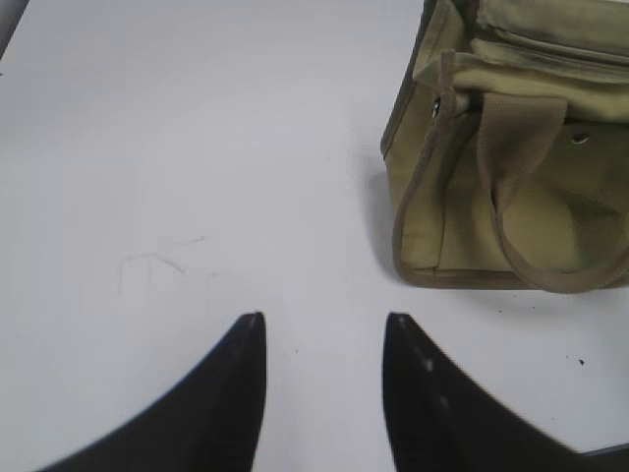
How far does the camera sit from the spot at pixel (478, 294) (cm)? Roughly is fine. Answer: 41 centimeters
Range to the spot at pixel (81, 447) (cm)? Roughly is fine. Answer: 33 centimeters
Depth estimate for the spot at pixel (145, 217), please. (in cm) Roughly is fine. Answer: 46 centimeters
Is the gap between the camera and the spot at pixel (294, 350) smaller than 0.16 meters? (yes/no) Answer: no
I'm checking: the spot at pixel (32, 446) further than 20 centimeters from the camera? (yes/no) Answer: yes
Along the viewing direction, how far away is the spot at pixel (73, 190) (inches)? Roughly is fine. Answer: 19 inches
